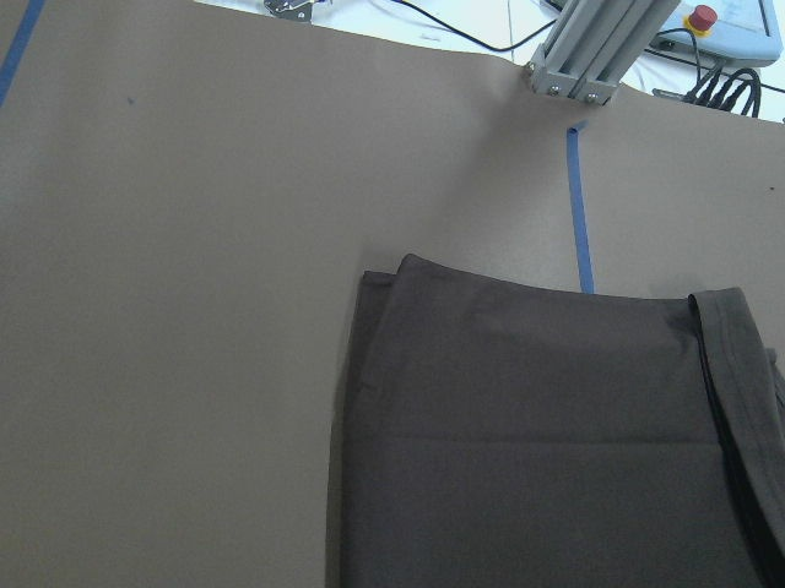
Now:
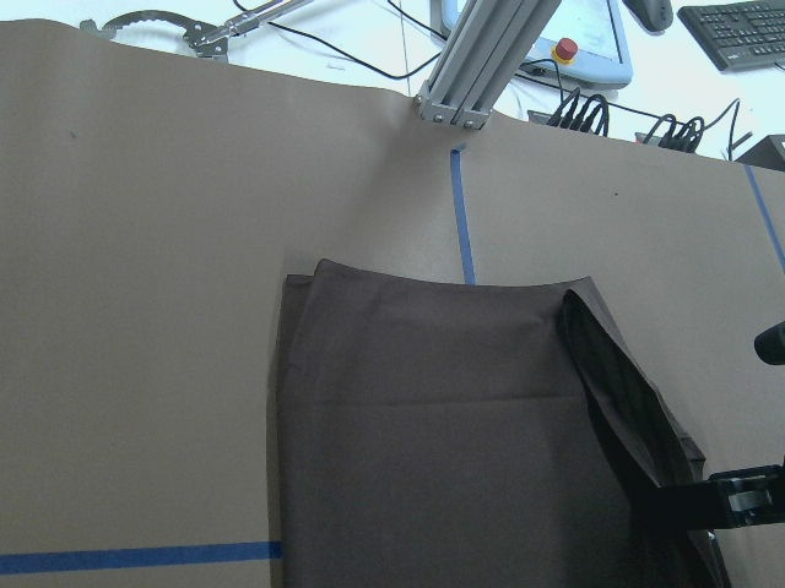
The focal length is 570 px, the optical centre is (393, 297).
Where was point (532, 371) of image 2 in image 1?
[665, 409]
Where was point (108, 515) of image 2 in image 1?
[135, 558]
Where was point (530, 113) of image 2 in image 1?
[656, 92]
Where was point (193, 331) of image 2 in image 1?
[250, 336]
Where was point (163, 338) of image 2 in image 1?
[215, 343]
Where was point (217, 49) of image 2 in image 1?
[300, 15]
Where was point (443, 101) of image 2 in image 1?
[562, 68]
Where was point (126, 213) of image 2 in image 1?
[183, 193]
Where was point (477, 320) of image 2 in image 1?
[596, 339]
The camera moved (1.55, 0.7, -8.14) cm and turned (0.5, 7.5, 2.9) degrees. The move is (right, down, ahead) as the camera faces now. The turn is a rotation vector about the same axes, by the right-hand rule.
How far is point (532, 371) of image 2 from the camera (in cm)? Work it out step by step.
Same point in image 1: (665, 409)
Lens distortion: small
With the camera's turn undone = (665, 409) rotated by (-0.5, -7.5, -2.9) degrees = (584, 397)
Disparity in x = 584 - 532 = 52 px
Pixels from centre = 584 - 393 = 191 px
Depth = (focal length * move right - pixels from centre * move ahead) / disparity = (570 * 1.55 - 191 * (-8.14)) / 52 = (883.5 - (-1554.74)) / 52 = 2438.24 / 52 = 46.9 cm
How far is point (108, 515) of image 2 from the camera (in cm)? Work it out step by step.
Same point in image 1: (135, 558)
Lens distortion: small
With the camera's turn undone = (135, 558) rotated by (-0.5, -7.5, -2.9) degrees = (53, 599)
Disparity in y = 599 - 515 = 84 px
Pixels from centre = 599 - 297 = 302 px
Depth = (focal length * move down - pixels from centre * move ahead) / disparity = (570 * 0.7 - 302 * (-8.14)) / 84 = (399 - (-2458.28)) / 84 = 2857.28 / 84 = 34.0 cm
